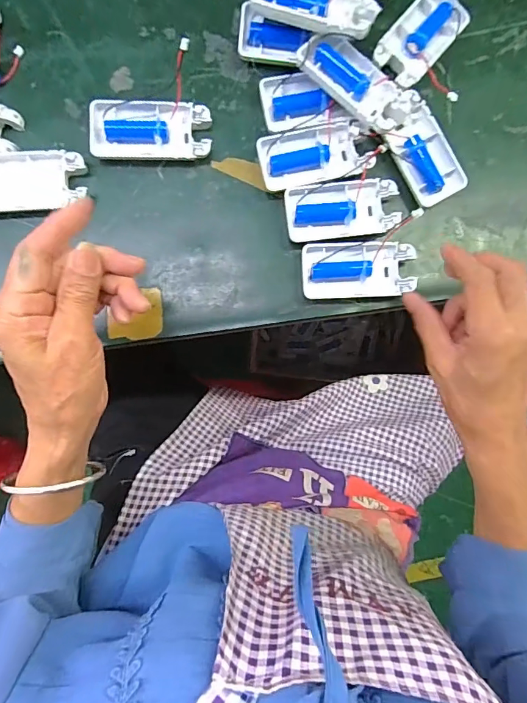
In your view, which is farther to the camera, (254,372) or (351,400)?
(254,372)

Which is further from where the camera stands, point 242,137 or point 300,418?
point 300,418

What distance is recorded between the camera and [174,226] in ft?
1.139

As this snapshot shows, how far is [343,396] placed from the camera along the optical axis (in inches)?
24.20

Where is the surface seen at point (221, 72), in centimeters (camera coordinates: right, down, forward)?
(-3.6, -23.5, 35.1)

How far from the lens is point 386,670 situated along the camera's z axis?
201 mm

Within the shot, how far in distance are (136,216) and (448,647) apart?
359 millimetres

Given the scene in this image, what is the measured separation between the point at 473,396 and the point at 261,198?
0.226 metres

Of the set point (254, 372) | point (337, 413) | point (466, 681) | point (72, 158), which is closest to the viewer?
point (466, 681)

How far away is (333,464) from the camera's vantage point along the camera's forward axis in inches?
21.42

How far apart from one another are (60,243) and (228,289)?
0.139 metres

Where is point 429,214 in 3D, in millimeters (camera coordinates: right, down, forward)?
(146, -120, 366)

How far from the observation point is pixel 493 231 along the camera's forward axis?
369 millimetres

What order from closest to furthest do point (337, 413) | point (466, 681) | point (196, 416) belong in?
1. point (466, 681)
2. point (196, 416)
3. point (337, 413)

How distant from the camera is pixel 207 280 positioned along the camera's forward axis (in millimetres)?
350

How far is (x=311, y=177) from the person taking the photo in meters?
0.344

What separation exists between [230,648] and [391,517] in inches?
13.22

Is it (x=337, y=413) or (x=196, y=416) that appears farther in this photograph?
(x=337, y=413)

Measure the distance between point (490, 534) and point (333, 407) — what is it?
317mm

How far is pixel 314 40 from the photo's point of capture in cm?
32.5

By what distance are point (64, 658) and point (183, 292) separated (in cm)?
25.2

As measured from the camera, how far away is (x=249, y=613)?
23.9 cm

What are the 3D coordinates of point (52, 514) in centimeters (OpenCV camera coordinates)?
(-14.0, 10.7, 27.5)
